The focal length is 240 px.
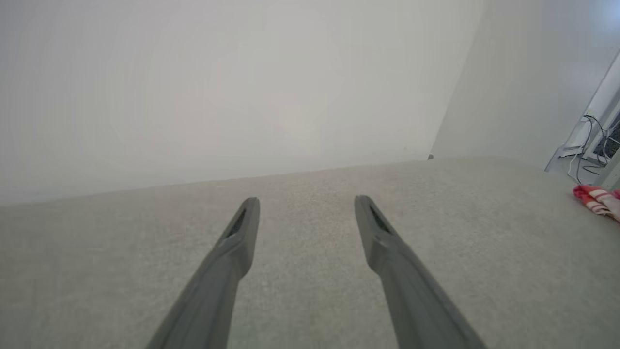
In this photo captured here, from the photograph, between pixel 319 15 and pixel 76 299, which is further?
pixel 319 15

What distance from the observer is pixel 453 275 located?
204mm

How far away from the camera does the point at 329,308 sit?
0.564 feet

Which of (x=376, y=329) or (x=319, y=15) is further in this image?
(x=319, y=15)

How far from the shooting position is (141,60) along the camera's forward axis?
0.35m

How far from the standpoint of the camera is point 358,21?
450 millimetres

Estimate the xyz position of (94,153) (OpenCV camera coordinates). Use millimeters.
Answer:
(-344, -19, 373)

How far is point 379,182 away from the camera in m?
0.35

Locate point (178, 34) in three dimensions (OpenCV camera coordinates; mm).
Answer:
(-193, -194, 348)

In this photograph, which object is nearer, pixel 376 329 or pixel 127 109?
pixel 376 329

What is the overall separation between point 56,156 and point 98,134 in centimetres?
7.1

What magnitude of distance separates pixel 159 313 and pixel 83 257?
0.10 metres

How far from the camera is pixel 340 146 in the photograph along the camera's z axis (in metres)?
0.57

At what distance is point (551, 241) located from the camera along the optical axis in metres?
0.26

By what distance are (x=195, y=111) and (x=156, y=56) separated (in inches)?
3.76

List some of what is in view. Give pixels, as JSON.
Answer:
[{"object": "garment", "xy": [598, 200]}]

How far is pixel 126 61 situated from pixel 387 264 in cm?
43.2

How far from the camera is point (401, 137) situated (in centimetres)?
63.7
